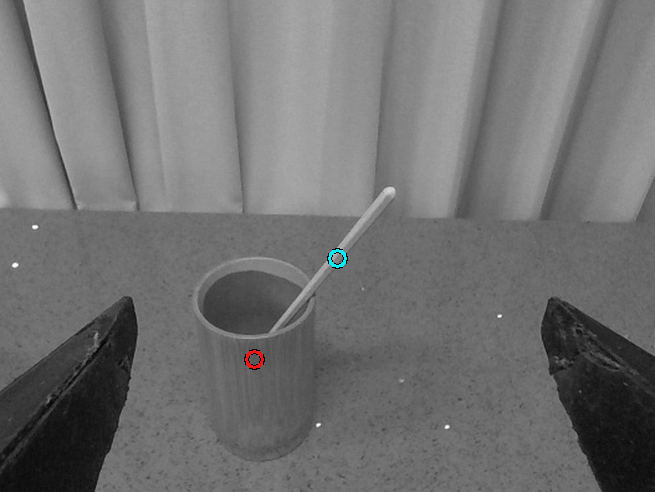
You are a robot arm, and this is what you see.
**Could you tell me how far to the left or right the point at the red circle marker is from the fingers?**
0.029 m to the left

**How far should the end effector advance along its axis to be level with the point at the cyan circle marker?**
0.167 m

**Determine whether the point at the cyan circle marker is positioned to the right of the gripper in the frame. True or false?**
true

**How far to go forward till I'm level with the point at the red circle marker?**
0.136 m

